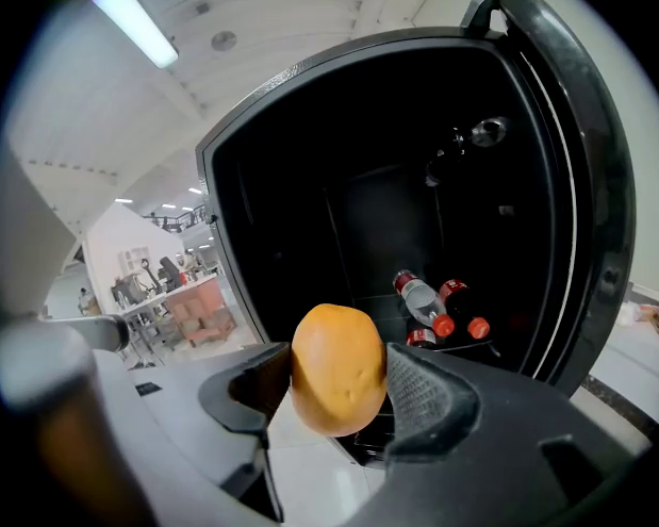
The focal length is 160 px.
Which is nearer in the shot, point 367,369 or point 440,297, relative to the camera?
point 367,369

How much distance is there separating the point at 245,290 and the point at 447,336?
323mm

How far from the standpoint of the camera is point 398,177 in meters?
0.352

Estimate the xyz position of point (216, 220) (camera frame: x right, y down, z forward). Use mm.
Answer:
(-147, -55, 182)

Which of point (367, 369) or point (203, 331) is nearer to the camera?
point (367, 369)

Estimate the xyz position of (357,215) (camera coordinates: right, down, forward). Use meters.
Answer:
(0.074, -0.130, 0.420)

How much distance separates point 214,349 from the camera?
1683 mm

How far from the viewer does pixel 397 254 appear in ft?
1.362

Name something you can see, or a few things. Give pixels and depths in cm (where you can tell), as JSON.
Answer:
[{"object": "open fridge", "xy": [344, 151]}, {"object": "orange", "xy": [335, 365], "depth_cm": 9.1}, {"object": "bottles", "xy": [425, 299], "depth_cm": 28.2}]

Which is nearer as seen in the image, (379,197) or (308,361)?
(308,361)

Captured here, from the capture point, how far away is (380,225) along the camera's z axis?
407mm

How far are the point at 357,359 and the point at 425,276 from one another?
39.8 centimetres

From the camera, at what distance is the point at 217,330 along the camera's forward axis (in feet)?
6.041

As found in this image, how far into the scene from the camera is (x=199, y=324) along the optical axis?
6.312 feet

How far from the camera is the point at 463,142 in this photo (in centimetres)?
11.4

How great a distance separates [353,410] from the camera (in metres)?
0.082

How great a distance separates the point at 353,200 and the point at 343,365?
39.9 centimetres

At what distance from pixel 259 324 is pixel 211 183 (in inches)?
7.97
